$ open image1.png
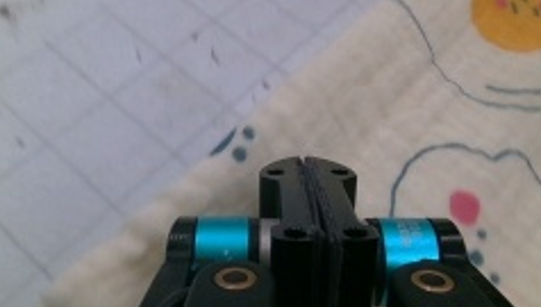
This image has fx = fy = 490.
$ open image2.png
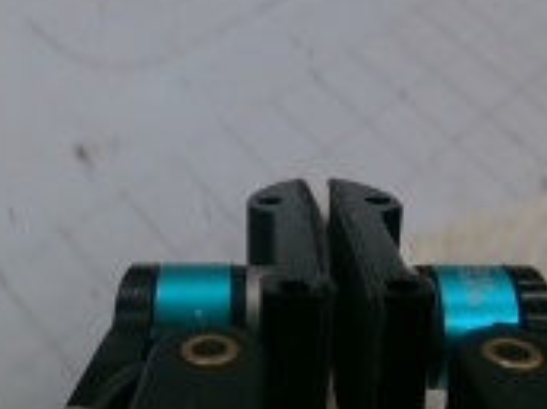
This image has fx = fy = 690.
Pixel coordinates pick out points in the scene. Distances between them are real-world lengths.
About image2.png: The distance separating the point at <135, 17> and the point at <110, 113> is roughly four centimetres.
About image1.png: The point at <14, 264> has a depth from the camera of ten centimetres.
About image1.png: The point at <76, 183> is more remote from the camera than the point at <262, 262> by three centimetres.
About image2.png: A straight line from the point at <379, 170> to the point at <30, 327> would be eleven centimetres long.
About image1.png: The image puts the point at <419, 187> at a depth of thirteen centimetres.
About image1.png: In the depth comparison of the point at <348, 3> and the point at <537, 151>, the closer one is the point at <537, 151>.
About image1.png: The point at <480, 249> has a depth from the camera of twelve centimetres.
